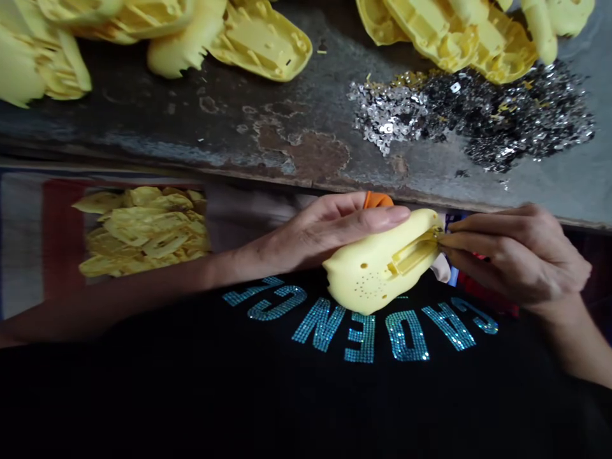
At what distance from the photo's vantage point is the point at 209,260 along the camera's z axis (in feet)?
0.587

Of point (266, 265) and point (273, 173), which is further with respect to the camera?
point (273, 173)

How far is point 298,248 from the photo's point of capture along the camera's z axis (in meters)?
0.137

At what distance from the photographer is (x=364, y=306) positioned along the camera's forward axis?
0.420 ft

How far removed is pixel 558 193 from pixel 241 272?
36.9cm

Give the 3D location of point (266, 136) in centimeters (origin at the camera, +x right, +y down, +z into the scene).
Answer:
(-3.7, -12.2, 22.3)

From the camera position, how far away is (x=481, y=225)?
0.357 ft

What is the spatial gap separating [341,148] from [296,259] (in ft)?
0.528

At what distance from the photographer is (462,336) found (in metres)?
0.109

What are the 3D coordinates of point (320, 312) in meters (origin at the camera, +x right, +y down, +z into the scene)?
(0.009, 0.068, 0.130)

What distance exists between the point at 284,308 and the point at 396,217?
0.100m

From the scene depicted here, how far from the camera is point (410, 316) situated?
12.5 cm

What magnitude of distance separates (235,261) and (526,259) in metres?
0.188

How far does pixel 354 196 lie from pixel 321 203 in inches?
1.02

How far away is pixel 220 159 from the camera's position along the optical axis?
229 millimetres

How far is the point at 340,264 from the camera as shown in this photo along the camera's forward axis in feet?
0.394

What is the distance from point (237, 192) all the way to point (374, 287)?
34.7 centimetres

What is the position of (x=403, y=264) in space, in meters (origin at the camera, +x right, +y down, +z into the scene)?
(0.076, 0.038, 0.151)

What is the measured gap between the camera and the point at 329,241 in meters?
0.128
